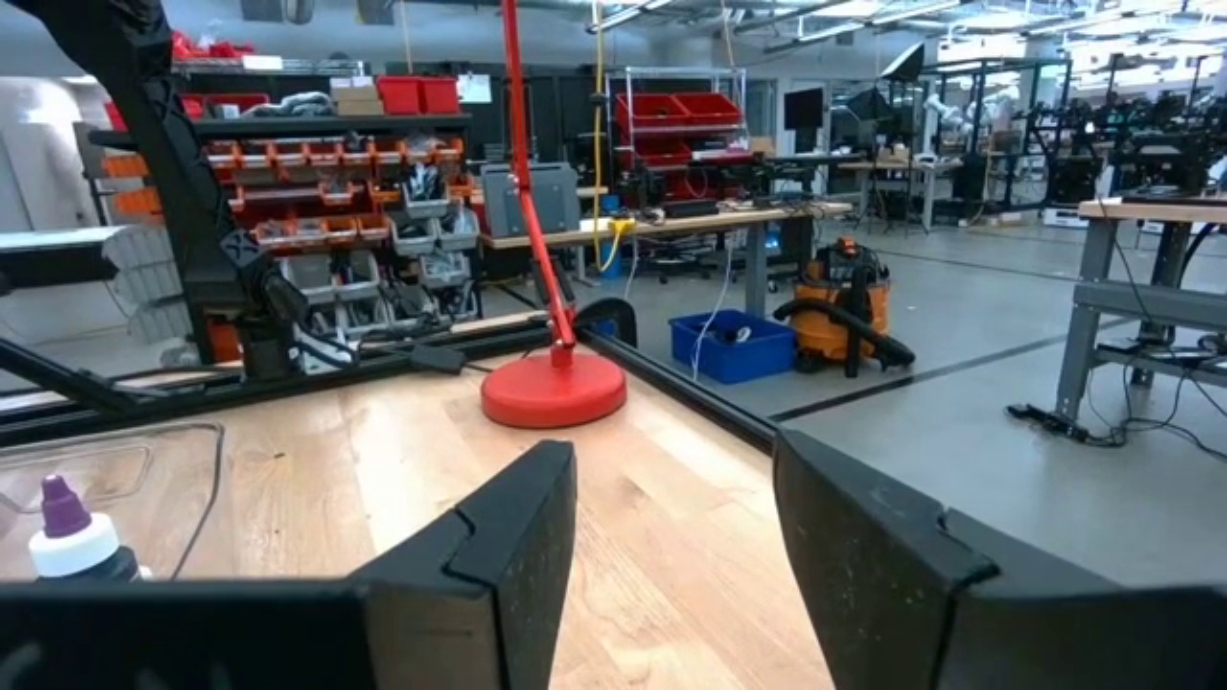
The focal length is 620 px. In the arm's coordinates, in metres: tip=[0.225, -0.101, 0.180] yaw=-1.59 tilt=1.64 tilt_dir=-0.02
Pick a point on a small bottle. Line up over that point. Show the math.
Small bottle: pixel (79, 552)
Where the gripper would land: below the picture
Gap right in the picture ≈ -0.245 m
Gap up in the picture ≈ 0.123 m
Picture right, in the arm's axes = (cos(yaw), sin(yaw)) = (cos(-1.59), sin(-1.59)) = (-0.019, -1.000)
Picture up, in the arm's axes = (-sin(yaw), cos(yaw)) = (1.000, -0.019)
Move = gap right · picture right + gap up · picture up = -0.245 · (-0.019, -1.000) + 0.123 · (1.000, -0.019) = (0.128, 0.243) m
New position = tip + move = (0.225, -0.101) + (0.128, 0.243) = (0.353, 0.142) m
Distance to move = √(0.128² + 0.243²) = 0.275 m
Lined up to begin with (within 0.02 m)? 0.275 ≥ 0.02, so no
